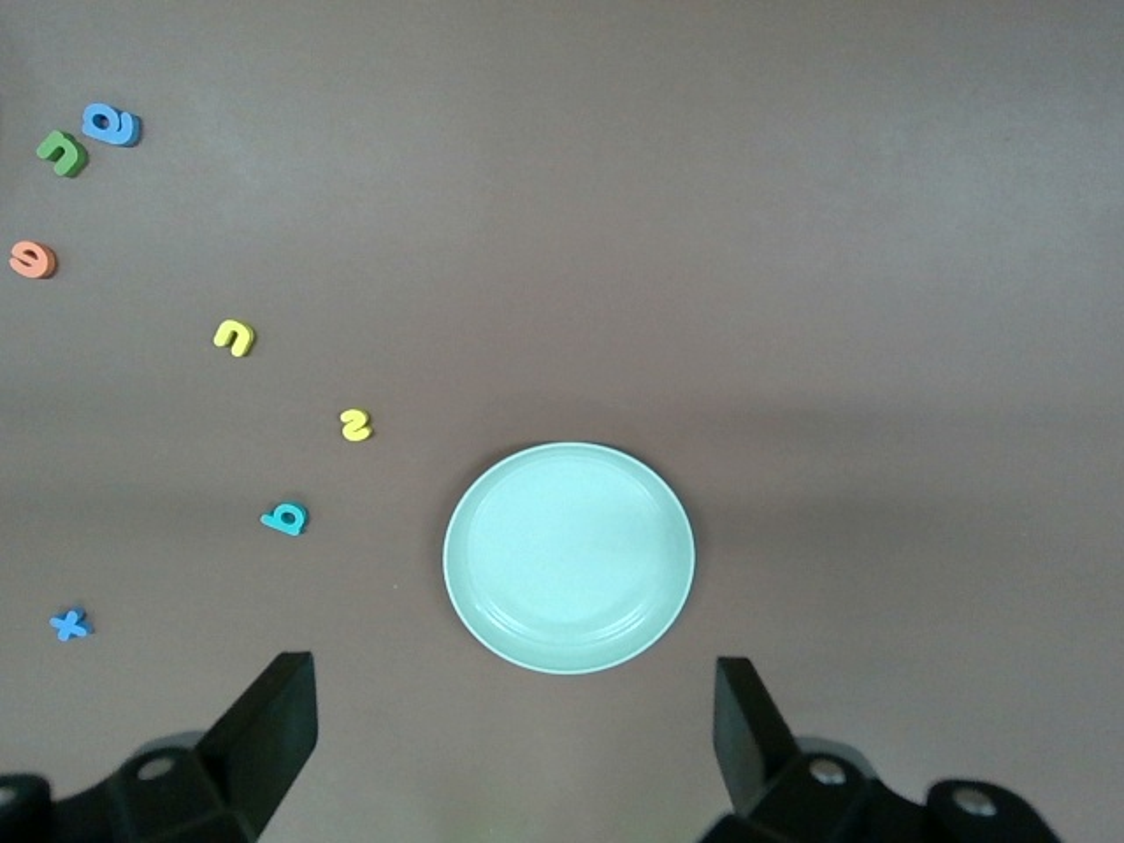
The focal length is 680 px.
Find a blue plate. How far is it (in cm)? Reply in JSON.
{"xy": [568, 540], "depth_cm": 55.6}
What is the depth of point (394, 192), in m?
0.49
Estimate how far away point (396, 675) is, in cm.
58.6
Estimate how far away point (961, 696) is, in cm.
60.3
